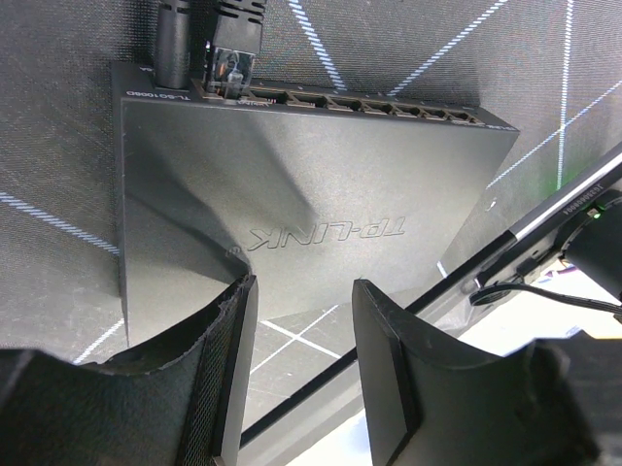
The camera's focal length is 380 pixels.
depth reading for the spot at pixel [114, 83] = 4 in.
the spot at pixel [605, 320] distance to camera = 26 in.
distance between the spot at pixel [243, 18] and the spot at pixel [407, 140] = 3 in.
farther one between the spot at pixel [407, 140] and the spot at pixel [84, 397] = The spot at pixel [407, 140].
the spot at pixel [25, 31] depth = 4 in.
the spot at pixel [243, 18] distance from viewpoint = 4 in.
